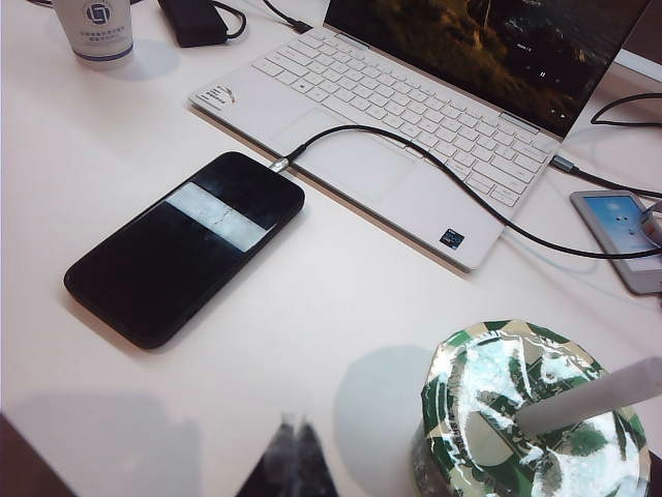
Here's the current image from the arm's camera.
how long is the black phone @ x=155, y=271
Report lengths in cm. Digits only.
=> 16.3
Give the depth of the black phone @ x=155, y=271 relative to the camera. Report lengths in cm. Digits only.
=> 30.5
